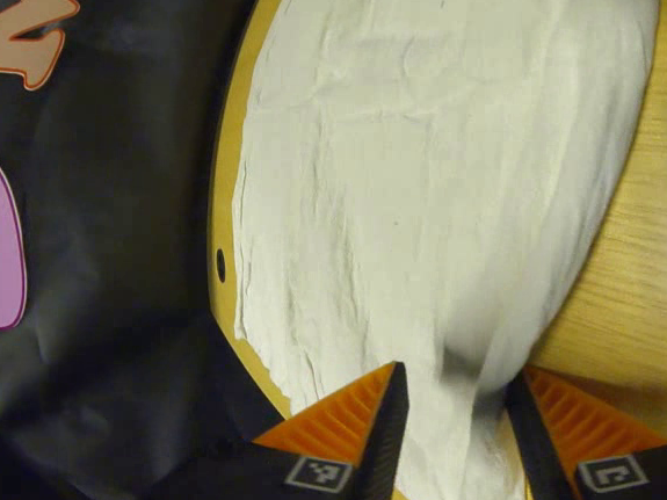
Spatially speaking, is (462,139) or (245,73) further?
(245,73)

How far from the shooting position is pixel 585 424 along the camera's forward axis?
0.258 ft

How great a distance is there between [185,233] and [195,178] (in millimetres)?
104

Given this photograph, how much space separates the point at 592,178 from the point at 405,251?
100 mm

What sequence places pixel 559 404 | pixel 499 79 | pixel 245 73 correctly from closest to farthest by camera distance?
pixel 559 404, pixel 499 79, pixel 245 73

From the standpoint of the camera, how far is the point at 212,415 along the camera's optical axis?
60.2 cm

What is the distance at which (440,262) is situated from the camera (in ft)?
0.518

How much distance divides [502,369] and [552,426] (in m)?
0.040

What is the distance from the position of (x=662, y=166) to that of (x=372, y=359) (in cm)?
18.3

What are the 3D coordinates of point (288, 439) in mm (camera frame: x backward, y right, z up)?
(-96, -18, -62)

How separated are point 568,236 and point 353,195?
13.4 cm

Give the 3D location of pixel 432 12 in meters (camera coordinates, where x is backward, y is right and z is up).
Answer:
(-0.153, 0.041, 0.141)

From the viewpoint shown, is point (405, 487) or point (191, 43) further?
point (191, 43)

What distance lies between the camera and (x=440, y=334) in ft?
0.525

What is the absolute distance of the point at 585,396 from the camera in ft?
0.304

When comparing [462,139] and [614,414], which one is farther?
[462,139]

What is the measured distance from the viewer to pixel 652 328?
8.2 cm

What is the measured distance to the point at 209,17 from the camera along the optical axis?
19.93 inches

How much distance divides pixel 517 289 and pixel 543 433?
0.197 feet

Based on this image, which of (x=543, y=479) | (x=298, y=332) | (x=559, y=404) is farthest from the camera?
(x=298, y=332)

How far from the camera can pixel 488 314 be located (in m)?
0.135

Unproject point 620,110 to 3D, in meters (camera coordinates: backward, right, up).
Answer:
(-0.081, 0.085, 0.049)

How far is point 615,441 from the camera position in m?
0.065
